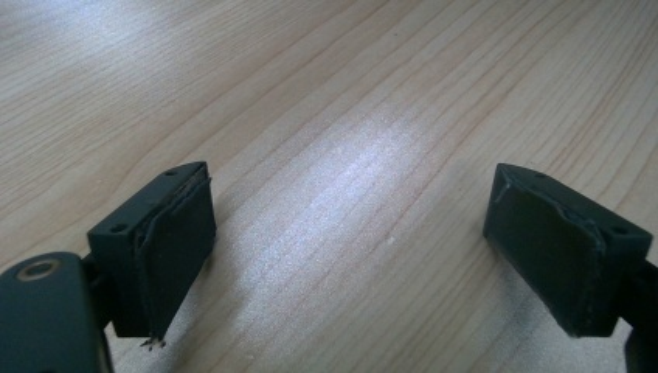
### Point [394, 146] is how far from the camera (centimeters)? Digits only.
12

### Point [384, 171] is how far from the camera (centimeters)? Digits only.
11

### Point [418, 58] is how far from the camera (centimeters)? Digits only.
13

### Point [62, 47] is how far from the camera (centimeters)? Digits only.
13

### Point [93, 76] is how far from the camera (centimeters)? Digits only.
13

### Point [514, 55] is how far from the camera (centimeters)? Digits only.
14

